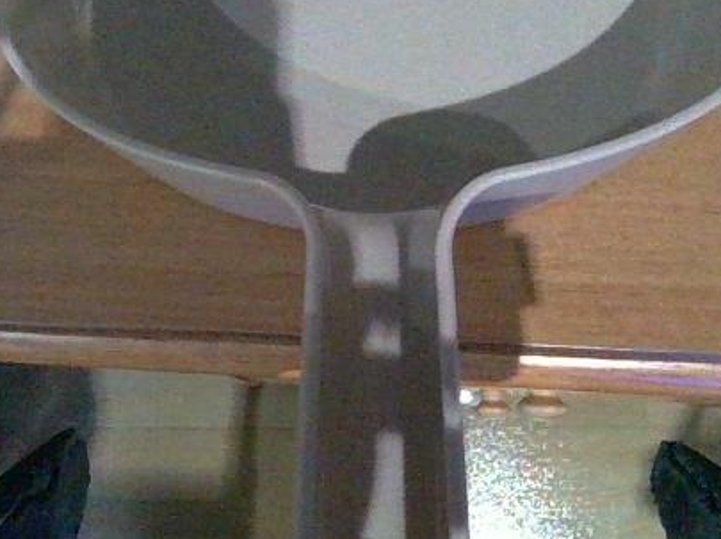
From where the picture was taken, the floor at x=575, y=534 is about 67.3 cm away.
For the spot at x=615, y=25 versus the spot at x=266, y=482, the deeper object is the spot at x=266, y=482.
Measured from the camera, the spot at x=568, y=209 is 21.9 cm away.
